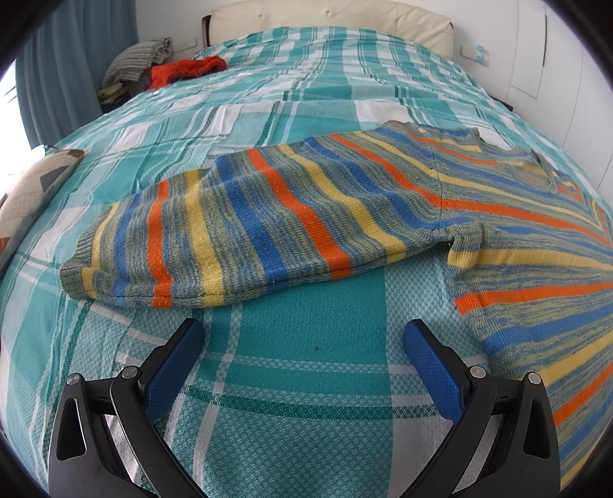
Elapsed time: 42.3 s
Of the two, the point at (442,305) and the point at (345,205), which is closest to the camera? The point at (442,305).
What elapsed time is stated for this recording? 42.3 s
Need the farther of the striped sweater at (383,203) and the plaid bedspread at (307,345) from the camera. The striped sweater.
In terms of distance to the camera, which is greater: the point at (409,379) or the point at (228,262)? The point at (228,262).
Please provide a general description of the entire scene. A two-jawed gripper is positioned over a bed with a teal and white plaid cover, on which a knitted garment striped in blue, yellow and orange is spread out. A cream headboard, a bright red cloth and a greyish folded cloth are visible towards the back. A blue-grey curtain hangs on the left, and pale walls and white panels surround the bed.
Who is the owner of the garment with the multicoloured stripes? The photo cannot show that.
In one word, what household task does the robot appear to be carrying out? Folding
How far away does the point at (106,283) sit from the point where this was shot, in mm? 103 millimetres.
